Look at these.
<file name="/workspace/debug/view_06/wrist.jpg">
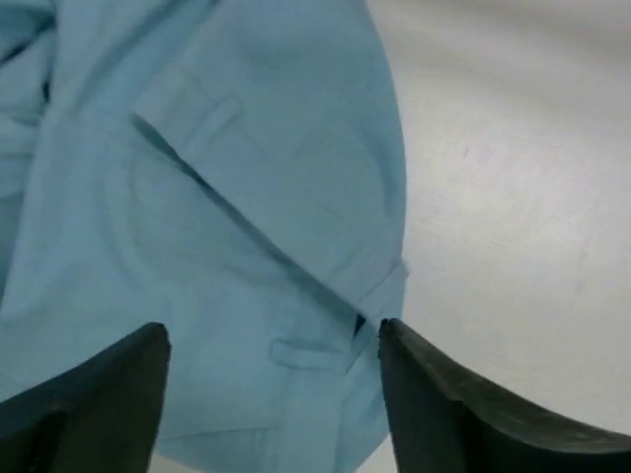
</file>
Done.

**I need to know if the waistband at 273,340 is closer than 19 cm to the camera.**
No

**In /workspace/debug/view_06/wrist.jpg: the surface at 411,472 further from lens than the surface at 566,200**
No

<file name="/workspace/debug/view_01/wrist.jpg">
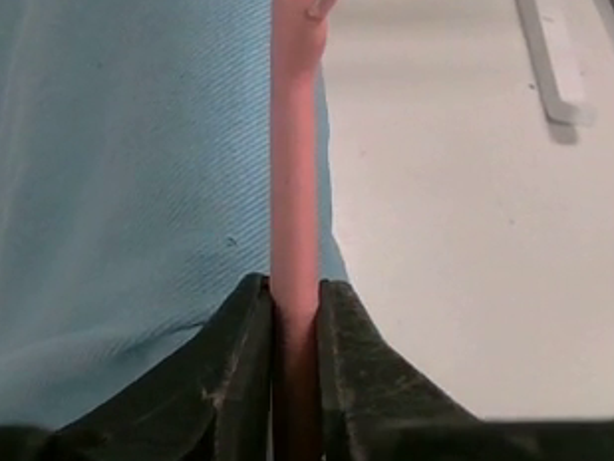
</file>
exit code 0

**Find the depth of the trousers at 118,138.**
19.0 cm

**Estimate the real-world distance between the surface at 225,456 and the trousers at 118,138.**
12.4 cm

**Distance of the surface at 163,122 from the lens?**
18.2 cm

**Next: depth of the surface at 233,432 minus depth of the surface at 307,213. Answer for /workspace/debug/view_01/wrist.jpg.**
-4.2 cm

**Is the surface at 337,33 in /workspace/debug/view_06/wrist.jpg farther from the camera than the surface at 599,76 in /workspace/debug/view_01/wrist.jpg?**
No

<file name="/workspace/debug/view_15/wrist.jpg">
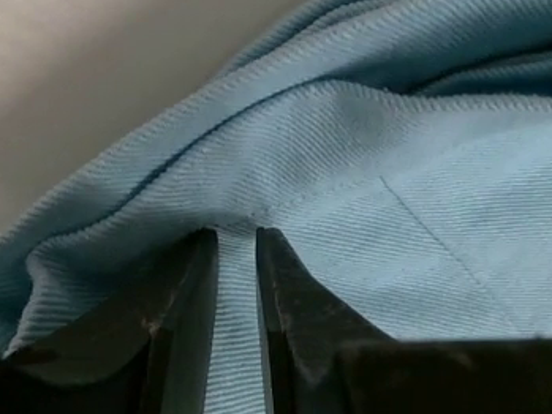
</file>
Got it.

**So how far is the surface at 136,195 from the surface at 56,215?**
1.7 cm

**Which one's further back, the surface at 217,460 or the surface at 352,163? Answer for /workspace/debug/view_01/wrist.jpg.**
The surface at 352,163

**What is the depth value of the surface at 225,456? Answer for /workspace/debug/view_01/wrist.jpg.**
8.1 cm

